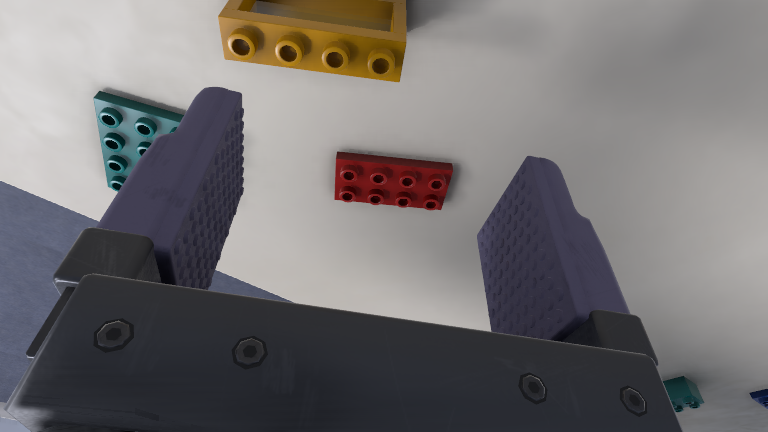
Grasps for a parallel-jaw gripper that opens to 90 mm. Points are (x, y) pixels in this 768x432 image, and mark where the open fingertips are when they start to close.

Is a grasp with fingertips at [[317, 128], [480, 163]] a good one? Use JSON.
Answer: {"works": false, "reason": "slips"}

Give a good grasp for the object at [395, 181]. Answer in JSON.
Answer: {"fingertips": [[324, 165], [459, 184]]}

